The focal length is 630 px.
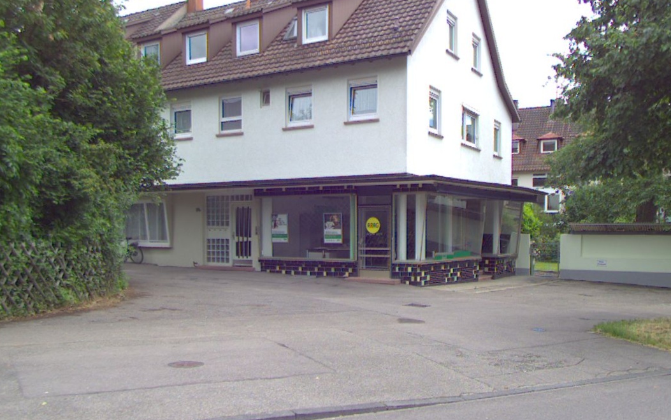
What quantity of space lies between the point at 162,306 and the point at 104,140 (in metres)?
4.92

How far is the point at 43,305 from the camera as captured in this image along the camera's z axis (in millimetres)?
10350

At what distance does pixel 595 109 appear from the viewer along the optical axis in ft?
40.2

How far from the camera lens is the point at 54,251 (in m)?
10.9

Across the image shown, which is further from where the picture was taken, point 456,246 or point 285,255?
point 456,246

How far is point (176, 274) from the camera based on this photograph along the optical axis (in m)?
18.1

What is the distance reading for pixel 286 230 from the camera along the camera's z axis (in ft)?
71.9

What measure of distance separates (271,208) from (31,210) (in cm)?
995

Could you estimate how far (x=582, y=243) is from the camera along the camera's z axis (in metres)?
23.2

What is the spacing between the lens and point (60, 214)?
11400 mm

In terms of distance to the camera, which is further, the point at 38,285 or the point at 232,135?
the point at 232,135

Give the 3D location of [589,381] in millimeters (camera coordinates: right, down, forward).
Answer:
(2984, 1943, 7381)

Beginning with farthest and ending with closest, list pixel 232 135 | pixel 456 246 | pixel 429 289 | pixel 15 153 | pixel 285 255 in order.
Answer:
pixel 456 246 > pixel 232 135 > pixel 285 255 > pixel 429 289 > pixel 15 153

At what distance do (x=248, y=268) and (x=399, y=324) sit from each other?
10.1 m

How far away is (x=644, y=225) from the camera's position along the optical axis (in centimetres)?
2231

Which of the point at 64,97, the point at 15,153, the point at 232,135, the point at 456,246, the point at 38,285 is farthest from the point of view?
the point at 456,246

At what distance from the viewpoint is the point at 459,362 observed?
7.71 m

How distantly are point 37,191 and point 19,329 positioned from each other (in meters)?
3.43

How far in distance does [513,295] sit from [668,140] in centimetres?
459

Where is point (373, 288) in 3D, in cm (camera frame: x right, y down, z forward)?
(95, 191, 1564)

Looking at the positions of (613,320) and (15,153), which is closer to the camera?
(15,153)

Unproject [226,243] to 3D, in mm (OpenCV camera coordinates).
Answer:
(-3704, 1105, 21063)

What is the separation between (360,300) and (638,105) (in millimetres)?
6551
